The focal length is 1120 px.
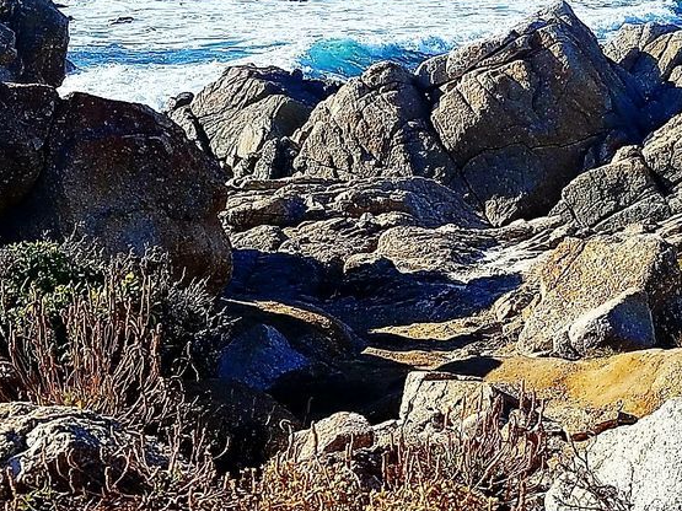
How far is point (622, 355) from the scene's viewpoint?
9.97 meters

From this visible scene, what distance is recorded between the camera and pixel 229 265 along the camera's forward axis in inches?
554

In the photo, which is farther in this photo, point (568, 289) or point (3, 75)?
point (3, 75)

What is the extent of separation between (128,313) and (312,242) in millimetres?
14215

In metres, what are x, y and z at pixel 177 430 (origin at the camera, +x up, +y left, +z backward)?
(-0.80, 0.75, -5.26)

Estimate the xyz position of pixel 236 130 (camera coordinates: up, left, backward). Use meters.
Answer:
(3.10, 2.58, -27.91)

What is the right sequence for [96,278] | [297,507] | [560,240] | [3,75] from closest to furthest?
[297,507], [96,278], [3,75], [560,240]

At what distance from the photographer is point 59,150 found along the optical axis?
12526 mm

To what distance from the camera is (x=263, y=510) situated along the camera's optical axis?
487 centimetres

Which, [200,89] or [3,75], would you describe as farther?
[200,89]

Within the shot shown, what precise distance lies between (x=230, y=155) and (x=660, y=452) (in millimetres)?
22658

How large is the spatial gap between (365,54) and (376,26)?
350 inches

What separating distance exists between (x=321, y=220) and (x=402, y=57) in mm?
25449

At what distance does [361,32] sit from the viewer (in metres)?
51.0

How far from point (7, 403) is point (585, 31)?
25.5 m

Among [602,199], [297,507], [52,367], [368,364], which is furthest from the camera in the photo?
[602,199]

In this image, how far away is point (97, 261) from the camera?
9088 millimetres

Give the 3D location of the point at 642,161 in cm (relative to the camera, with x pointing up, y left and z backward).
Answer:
(203, -652, -2388)

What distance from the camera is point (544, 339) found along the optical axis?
38.6 feet

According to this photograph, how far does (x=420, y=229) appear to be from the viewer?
20.3 m

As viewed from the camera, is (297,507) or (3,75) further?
(3,75)

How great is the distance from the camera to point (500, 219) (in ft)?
80.1

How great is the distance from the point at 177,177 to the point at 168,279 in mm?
3110
